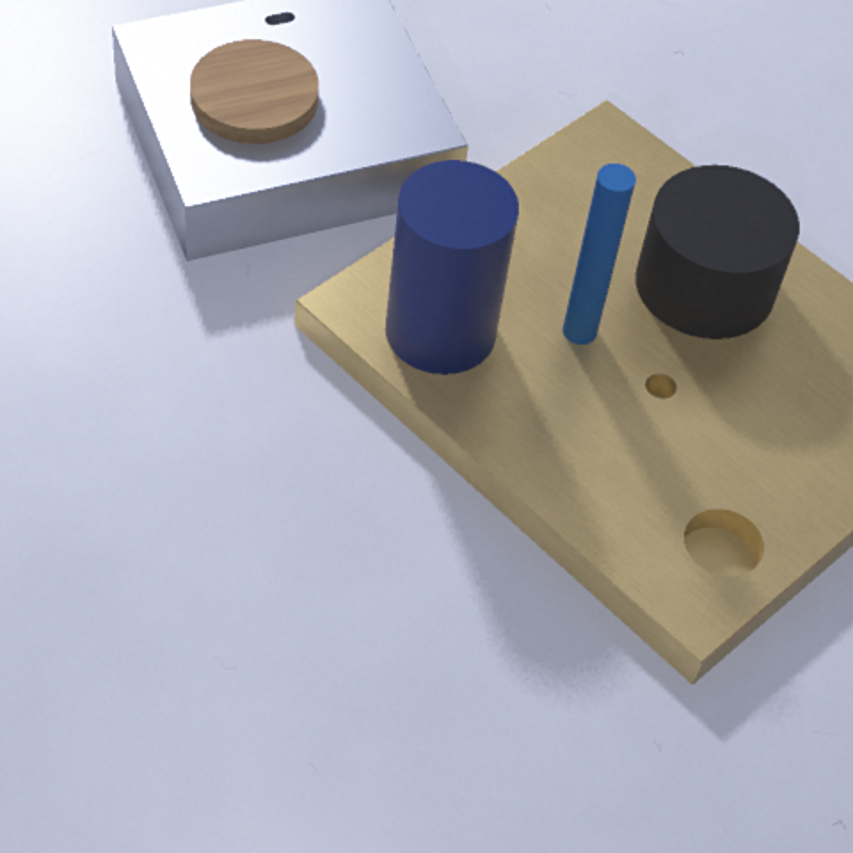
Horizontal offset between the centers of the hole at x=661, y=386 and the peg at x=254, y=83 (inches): 6.4
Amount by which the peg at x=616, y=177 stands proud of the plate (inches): 2.6
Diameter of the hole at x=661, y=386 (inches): 0.4
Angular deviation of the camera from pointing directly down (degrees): 37
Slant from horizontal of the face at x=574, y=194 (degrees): 0
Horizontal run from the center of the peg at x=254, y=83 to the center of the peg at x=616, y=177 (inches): 5.2
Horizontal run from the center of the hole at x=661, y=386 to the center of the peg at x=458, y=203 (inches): 2.7
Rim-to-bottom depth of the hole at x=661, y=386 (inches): 0.4
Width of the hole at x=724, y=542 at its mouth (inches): 0.9
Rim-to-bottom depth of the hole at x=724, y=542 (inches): 0.4
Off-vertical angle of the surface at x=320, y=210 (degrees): 0
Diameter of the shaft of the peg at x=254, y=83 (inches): 1.6
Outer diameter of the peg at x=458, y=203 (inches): 1.3
